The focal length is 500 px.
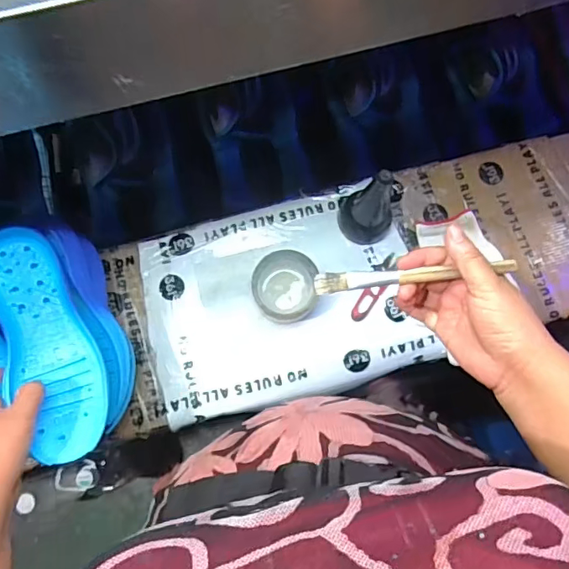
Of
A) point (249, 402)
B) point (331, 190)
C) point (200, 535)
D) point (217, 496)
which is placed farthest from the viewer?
point (331, 190)

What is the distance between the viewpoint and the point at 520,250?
26.48 inches

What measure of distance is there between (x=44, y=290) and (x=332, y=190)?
14.89 inches

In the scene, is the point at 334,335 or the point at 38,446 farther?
the point at 334,335

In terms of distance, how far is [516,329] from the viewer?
0.361 meters

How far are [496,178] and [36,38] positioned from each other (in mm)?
595

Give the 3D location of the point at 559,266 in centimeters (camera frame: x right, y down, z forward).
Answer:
(37.0, -2.4, 67.3)

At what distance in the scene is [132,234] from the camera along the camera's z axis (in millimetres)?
756

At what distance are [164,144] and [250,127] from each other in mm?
129

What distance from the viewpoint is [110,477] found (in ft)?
4.056

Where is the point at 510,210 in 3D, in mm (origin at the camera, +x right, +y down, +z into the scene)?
(308, -101, 682)

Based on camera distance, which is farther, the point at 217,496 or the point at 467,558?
the point at 217,496

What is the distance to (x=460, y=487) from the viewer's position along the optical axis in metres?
0.243

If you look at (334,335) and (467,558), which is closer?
(467,558)

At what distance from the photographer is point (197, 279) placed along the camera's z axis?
0.652m

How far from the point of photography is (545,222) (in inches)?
26.68

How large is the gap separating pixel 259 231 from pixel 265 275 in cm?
8.9

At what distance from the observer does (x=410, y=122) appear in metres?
0.784

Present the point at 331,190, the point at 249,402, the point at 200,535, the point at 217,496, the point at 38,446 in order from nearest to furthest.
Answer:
the point at 200,535, the point at 217,496, the point at 38,446, the point at 249,402, the point at 331,190

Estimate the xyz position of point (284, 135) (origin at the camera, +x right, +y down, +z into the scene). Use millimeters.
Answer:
(-1, -224, 753)

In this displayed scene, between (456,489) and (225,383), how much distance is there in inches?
16.28

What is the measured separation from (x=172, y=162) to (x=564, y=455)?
61.7 cm

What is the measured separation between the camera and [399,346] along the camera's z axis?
63.7 centimetres
